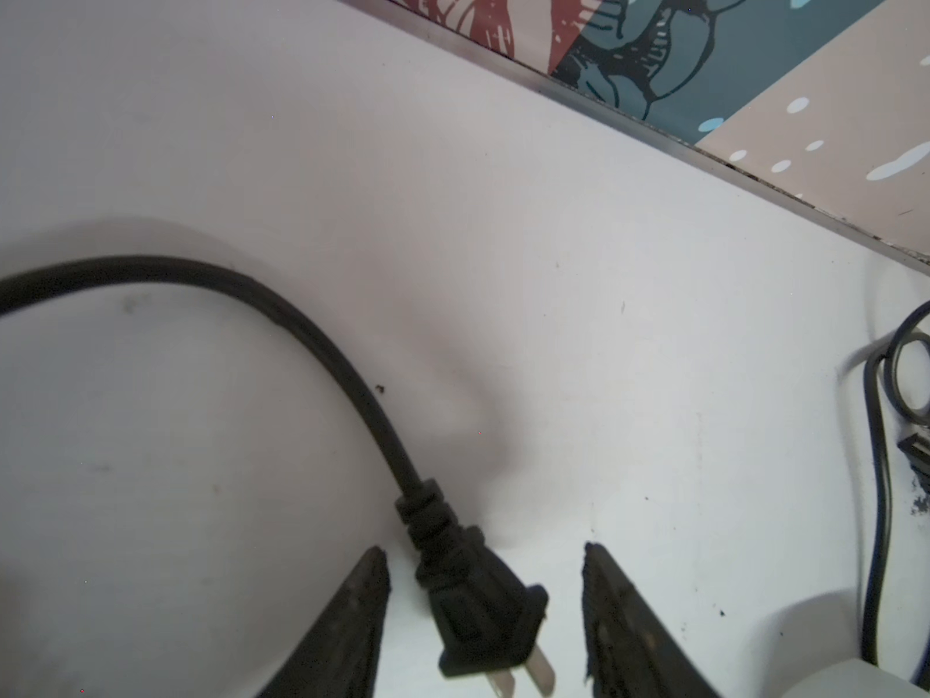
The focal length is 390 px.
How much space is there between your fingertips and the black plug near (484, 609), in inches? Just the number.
0.4
